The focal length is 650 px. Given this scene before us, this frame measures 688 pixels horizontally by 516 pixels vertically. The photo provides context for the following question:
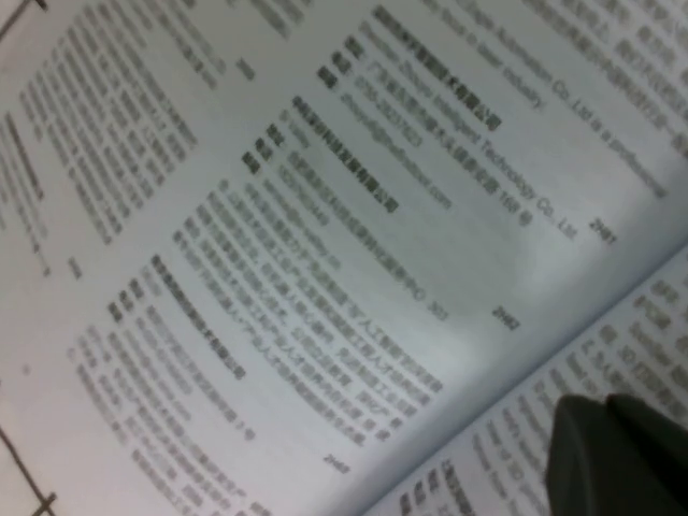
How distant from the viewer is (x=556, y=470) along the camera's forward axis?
0.116m

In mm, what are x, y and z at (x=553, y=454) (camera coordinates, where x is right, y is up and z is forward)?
(38, -33, 118)

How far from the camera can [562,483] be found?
0.359ft

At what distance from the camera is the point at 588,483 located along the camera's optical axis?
3.56 inches

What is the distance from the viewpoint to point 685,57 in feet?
0.547

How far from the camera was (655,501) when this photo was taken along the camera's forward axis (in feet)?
0.269

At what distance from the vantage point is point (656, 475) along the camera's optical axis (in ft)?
0.291

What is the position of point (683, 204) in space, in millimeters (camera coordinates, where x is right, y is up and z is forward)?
(86, 17, 166)

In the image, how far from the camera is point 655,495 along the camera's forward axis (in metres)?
0.083

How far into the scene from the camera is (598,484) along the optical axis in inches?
3.42

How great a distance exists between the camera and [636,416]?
10.6 cm
